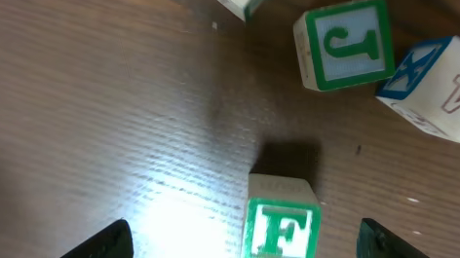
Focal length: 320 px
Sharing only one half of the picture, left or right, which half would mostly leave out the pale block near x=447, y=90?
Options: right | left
left
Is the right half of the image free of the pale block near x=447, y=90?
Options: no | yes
no
